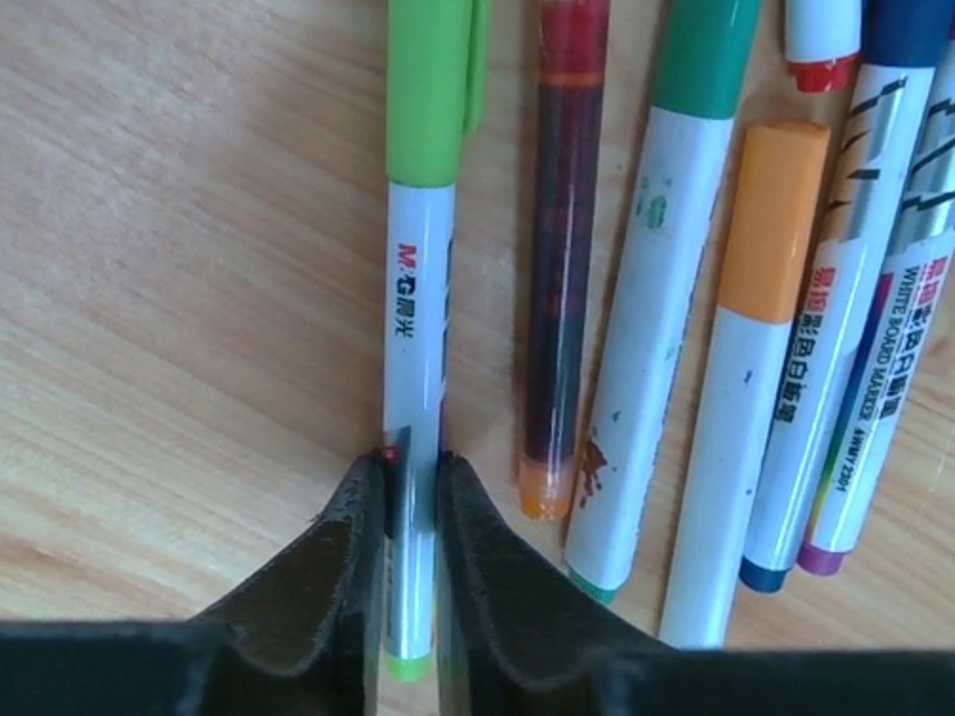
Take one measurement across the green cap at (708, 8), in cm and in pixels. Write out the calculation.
Actual size ≈ 1.1 cm
Edge pixels: (673, 1), (755, 18)
Size in the image = √((755 - 673)² + (18 - 1)²) = 84 px
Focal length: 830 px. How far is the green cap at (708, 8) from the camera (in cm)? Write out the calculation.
Depth = focal length · actual size / size in the image = 830 · 1.1 / 84 = 10.9 cm
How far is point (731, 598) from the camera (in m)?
0.17
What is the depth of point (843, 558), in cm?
16.1
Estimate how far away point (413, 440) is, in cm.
13.7
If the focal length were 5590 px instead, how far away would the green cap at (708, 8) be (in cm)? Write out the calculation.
Depth = focal length · actual size / size in the image = 5590 · 1.1 / 84 = 73.2 cm
